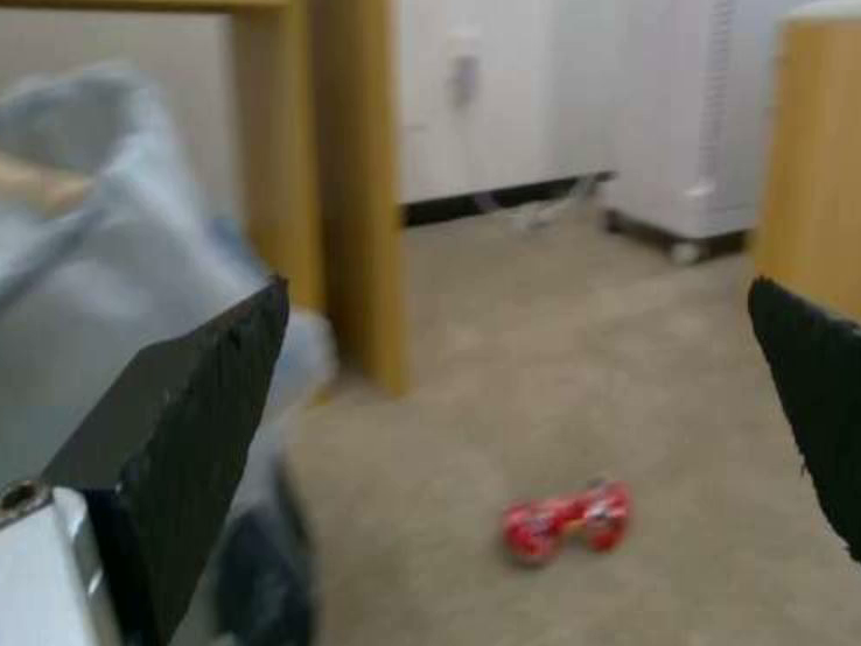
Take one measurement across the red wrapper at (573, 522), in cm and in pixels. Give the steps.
True size ≈ 13.3 cm
Edges: (501, 537), (630, 511)
Apparent size = sqrt((630 - 501)^2 + (537 - 511)^2) = 132 px
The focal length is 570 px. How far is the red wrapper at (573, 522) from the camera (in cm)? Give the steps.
Distance from the camera = focal length * true size / apparent size = 570 * 13.3 / 132 = 57.4 cm
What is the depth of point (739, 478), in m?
0.69
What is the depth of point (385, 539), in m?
0.59
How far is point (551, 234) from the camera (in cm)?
148.9
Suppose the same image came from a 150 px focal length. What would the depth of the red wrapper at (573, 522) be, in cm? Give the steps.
Distance from the camera = focal length * true size / apparent size = 150 * 13.3 / 132 = 15.1 cm
